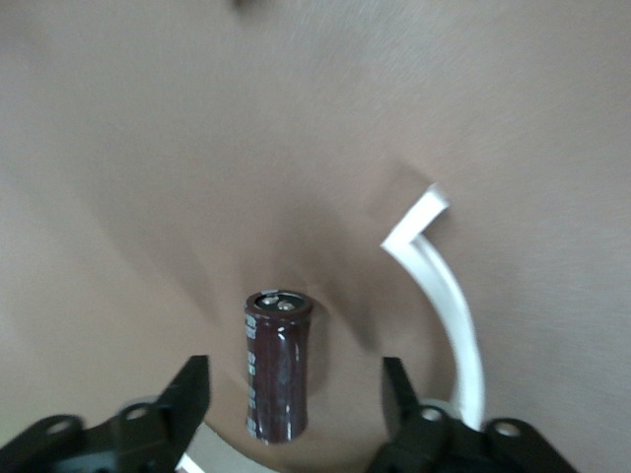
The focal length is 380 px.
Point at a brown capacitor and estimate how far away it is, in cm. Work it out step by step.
Location: (277, 314)
Edges: (279, 290), (279, 442)
Size in pixels = 442 - 290 = 152 px
Real size ~ 6.7 cm
Depth = focal length * real size / size in pixels = 380 * 6.7 / 152 = 16.8 cm
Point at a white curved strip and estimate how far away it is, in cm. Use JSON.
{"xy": [408, 246], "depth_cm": 13.9}
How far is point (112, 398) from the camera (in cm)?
22.9
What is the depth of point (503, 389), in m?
0.162
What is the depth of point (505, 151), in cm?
14.3
